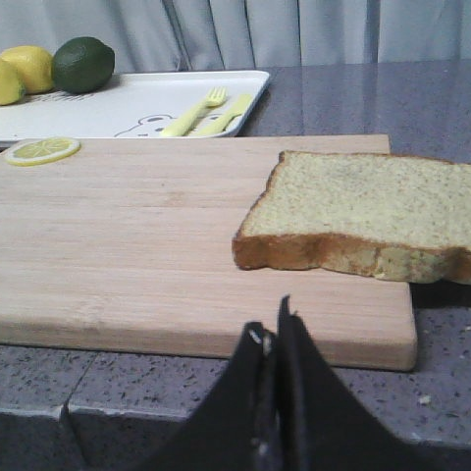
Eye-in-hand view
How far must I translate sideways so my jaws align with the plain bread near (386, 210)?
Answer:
Roughly 5.8 cm to the right.
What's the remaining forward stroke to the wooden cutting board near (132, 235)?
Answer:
16.2 cm along the approach axis.
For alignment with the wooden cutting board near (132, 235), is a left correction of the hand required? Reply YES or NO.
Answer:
YES
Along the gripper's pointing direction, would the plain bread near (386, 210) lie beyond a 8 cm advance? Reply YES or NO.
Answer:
YES
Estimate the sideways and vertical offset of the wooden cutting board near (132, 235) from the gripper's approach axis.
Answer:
Shift 8.1 cm to the left and 3.4 cm down.
